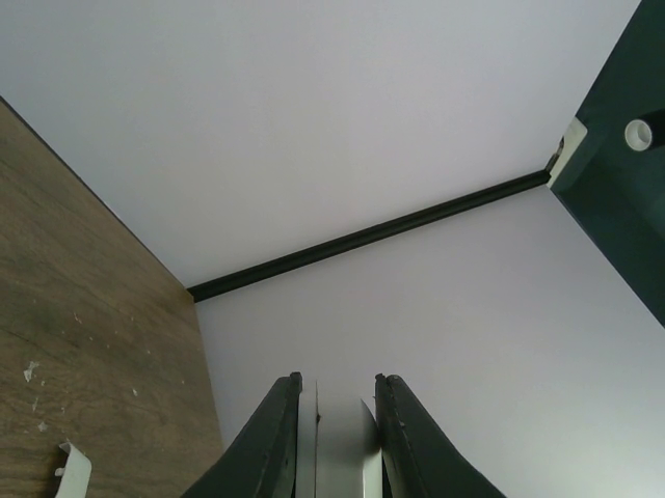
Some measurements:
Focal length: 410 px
pixel column 111, row 184 depth estimate	610 mm
pixel column 403, row 218 or pixel column 159, row 464 farther away	Pixel column 403, row 218
camera depth of pixel column 600, row 280	925 mm
pixel column 379, row 182 camera depth	857 mm
depth at pixel column 116, row 430	428 mm
distance camera to pixel column 413, row 216	1007 mm
distance pixel column 600, row 280 to pixel column 403, row 218	471 mm
direct distance pixel column 413, row 216–pixel column 379, row 182	188 mm
